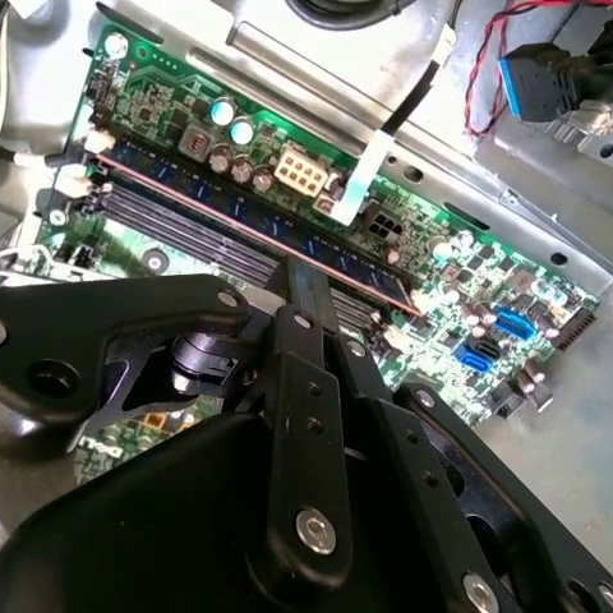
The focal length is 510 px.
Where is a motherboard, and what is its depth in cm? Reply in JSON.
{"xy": [204, 181], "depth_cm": 19.1}
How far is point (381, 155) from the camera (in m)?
0.187
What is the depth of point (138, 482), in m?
0.066
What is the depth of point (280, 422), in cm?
7.9
